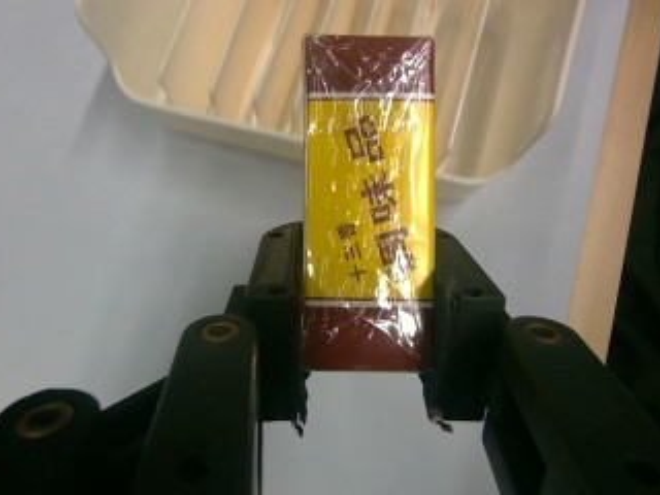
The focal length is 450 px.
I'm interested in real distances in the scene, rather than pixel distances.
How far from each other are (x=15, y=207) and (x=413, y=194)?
0.304m

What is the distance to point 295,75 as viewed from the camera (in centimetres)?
29.2

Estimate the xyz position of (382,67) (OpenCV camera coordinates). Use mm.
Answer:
(10, -36, 90)

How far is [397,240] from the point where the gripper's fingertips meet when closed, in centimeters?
2.7

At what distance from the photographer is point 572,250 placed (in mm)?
275

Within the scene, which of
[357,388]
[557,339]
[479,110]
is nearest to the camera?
[557,339]

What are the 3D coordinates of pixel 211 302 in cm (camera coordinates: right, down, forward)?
(-7.3, 3.4, 27.4)

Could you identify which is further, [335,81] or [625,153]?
[625,153]

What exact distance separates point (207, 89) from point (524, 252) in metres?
0.217

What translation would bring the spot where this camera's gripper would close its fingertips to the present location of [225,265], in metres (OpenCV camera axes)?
(-0.071, 0.003, 0.165)

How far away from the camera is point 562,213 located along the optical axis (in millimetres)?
280

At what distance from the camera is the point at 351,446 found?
25.6cm

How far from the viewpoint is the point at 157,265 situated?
28.0 centimetres

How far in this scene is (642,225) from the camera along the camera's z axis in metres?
0.326

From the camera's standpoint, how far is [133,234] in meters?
0.285

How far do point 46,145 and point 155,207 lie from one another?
0.093 metres

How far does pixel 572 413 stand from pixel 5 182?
0.352 m

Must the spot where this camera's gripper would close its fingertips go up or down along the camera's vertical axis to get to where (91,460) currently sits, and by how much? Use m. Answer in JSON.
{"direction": "down", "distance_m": 0.019}

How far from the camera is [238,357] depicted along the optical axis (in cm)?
6.6

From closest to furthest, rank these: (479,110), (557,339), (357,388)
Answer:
1. (557,339)
2. (357,388)
3. (479,110)

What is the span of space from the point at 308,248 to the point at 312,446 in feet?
0.662

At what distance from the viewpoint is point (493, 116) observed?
0.915 feet

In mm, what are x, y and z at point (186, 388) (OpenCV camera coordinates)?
(-19, 19, 60)

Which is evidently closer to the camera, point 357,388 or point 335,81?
point 335,81

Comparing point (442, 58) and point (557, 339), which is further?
point (442, 58)

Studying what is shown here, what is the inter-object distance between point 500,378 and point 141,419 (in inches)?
2.26

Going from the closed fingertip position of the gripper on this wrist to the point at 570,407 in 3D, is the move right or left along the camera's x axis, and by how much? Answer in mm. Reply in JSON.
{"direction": "right", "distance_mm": 25}
